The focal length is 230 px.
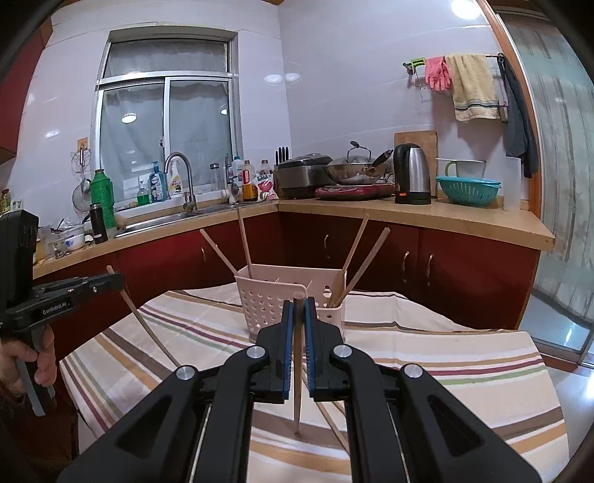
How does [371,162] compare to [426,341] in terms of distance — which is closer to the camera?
[426,341]

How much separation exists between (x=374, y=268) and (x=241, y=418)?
76.9cm

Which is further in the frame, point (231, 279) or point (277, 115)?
point (277, 115)

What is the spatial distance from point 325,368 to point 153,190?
149.3 cm

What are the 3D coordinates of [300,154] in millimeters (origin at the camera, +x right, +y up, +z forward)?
(24, 769, 1704)

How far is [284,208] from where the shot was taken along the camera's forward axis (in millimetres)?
1078

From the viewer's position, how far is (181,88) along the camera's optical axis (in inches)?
49.98

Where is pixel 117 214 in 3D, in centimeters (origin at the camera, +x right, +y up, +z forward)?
(-104.4, 21.1, 100.4)

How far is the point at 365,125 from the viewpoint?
120.0cm

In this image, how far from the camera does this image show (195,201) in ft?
4.140

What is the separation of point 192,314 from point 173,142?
140.1 centimetres

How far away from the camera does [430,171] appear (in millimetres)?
930

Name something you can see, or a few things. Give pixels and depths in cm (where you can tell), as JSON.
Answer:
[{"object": "counter", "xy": [427, 217], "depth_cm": 55.8}, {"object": "sink", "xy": [178, 217]}, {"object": "kettle", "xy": [412, 175], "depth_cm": 70.9}]

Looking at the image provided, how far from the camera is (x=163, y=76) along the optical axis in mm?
1062

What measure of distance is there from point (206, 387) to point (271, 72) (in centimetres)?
213.1

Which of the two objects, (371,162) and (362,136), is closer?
(371,162)

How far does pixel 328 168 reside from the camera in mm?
1040

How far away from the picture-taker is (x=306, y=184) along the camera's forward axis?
1157 millimetres
